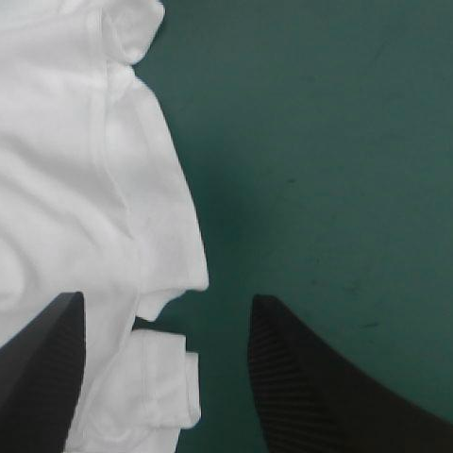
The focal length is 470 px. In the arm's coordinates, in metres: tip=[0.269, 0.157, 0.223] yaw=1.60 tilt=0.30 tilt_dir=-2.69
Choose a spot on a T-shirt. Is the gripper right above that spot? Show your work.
T-shirt: at (4, 160)
Where the gripper would land: (193, 243)
Gap right in the picture: about -0.106 m
Gap up in the picture: about 0.042 m
Picture right, in the arm's axes = (cos(yaw), sin(yaw)) = (cos(1.60), sin(1.60)) = (-0.029, 1.000)
Picture up, in the arm's axes = (-sin(yaw), cos(yaw)) = (-1.000, -0.029)
Move = gap right * picture right + gap up * picture up = -0.106 * (-0.029, 1.000) + 0.042 * (-1.000, -0.029) = (-0.039, -0.107) m
Goal = tip + move = (0.269, 0.157) + (-0.039, -0.107) = (0.230, 0.050) m
Length of the move = sqrt((-0.039)^2 + (-0.107)^2) = 0.114 m
Lined up (within 0.02 m)? 0.114 >= 0.02, so no
